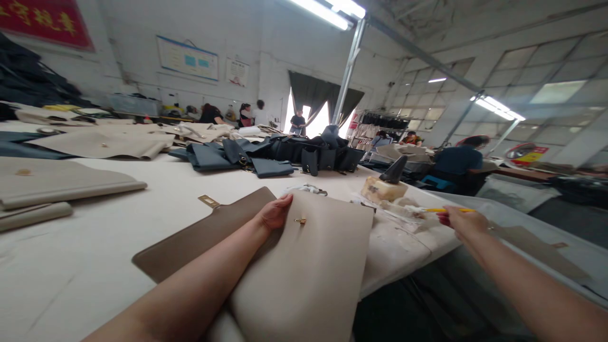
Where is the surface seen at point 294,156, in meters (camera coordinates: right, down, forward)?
(-0.081, -0.137, 0.971)

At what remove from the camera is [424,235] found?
1.404 ft

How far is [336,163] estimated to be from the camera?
3.128 feet

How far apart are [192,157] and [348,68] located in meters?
1.45

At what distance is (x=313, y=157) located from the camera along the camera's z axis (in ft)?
2.47

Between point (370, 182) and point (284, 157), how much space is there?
569 mm

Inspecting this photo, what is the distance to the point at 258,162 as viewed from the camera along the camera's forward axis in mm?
779

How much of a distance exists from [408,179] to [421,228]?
0.84m

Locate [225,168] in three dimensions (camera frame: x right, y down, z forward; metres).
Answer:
(-0.393, -0.025, 0.725)

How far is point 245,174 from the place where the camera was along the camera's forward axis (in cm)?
70.3

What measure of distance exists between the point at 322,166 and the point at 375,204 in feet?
1.39

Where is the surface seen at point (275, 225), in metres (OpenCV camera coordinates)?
(-0.070, 0.153, 0.332)

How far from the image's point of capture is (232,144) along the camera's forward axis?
769 mm

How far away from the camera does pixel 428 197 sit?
0.76 metres

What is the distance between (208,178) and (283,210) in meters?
0.44

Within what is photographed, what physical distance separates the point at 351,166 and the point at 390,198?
0.45m

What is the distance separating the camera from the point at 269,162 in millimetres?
788

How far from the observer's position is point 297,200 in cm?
34.6
